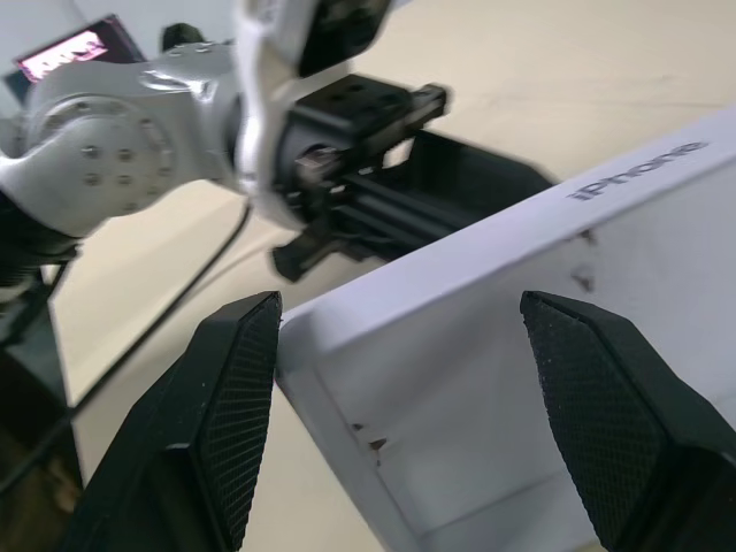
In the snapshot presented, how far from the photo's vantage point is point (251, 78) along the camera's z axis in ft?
0.465

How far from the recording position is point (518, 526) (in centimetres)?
11.8

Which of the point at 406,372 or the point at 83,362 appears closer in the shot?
the point at 406,372

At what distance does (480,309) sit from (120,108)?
16.0cm

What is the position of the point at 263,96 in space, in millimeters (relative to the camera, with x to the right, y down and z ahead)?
(-32, -58, 146)

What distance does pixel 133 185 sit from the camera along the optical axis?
190 mm

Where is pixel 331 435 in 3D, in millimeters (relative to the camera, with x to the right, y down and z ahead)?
(-7, 37, 106)

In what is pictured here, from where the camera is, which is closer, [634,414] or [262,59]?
[634,414]

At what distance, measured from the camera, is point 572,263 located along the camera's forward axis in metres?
0.102

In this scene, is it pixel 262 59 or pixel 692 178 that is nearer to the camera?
pixel 692 178

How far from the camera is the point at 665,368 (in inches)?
2.61

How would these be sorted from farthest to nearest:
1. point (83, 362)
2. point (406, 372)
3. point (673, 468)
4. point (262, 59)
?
point (83, 362)
point (262, 59)
point (406, 372)
point (673, 468)

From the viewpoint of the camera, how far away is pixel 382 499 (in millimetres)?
117

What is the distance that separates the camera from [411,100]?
0.158 metres

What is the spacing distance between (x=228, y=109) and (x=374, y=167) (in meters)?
0.069

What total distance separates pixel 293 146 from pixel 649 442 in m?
0.131

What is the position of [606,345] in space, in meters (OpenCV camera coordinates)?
(0.039, 0.011, 0.071)

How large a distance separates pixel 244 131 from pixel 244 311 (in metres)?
0.095

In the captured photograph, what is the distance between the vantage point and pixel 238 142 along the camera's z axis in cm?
17.7

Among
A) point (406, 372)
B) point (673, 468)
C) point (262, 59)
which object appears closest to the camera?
point (673, 468)

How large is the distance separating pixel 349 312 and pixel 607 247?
60 mm

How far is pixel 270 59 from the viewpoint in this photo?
0.138 m

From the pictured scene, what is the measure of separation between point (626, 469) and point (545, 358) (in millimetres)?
28
